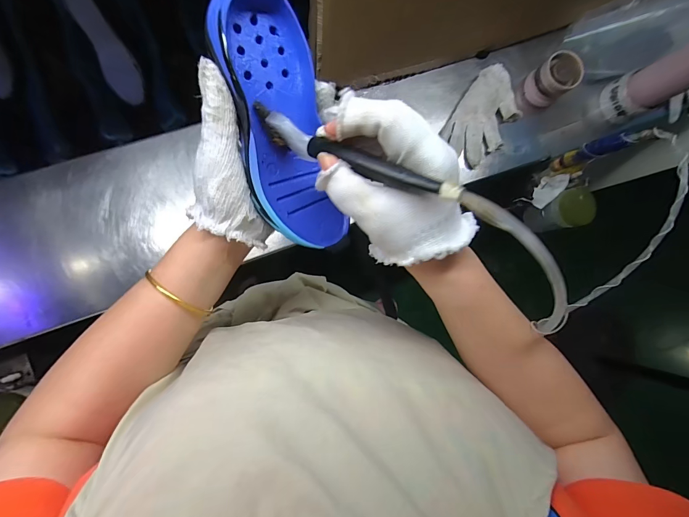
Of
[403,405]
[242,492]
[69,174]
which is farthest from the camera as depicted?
[69,174]

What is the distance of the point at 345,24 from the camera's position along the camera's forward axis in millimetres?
615

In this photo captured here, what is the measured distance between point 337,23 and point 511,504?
0.698 m

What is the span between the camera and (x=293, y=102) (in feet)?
0.905

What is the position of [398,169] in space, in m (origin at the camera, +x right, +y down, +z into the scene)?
(0.034, -0.057, 0.224)

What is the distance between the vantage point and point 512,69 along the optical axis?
63.9 cm

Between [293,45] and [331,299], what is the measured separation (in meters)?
0.273

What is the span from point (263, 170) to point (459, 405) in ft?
0.718

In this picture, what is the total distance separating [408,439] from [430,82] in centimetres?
59.7

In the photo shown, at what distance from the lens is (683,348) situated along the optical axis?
1.562m

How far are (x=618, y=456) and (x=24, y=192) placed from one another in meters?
0.784

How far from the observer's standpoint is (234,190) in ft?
0.856

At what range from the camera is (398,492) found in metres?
0.162

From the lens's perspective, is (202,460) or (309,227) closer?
(202,460)

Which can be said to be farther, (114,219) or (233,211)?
(114,219)

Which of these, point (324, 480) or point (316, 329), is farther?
point (316, 329)

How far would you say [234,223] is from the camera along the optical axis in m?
0.273

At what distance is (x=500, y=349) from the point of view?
0.255 meters

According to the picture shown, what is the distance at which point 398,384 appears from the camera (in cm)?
22.3

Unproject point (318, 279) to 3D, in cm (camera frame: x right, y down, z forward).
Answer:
(-3.4, 2.7, 45.8)

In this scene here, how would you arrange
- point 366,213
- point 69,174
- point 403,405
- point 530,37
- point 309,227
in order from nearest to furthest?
1. point 403,405
2. point 366,213
3. point 309,227
4. point 69,174
5. point 530,37

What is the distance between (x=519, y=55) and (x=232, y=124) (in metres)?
0.635

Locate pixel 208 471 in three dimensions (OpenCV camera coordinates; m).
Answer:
(-0.061, 0.095, 0.157)
